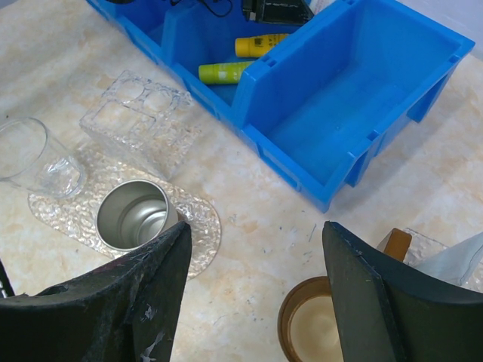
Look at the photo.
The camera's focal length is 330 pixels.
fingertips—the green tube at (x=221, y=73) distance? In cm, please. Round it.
38 centimetres

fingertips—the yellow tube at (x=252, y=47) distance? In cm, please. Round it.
41 centimetres

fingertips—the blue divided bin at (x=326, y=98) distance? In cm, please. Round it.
37 centimetres

